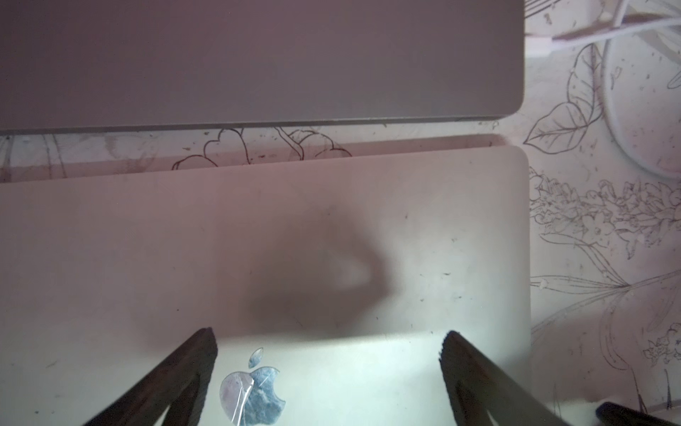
The left/right gap between the gripper fingers and the laptop located at (x=126, y=64) measures 9.1 cm left.
The depth of the laptop located at (x=126, y=64) is 10.7 cm.
Relative to where the jaws point in the wrist view, the laptop located at (x=126, y=64) is 9.4 cm up.
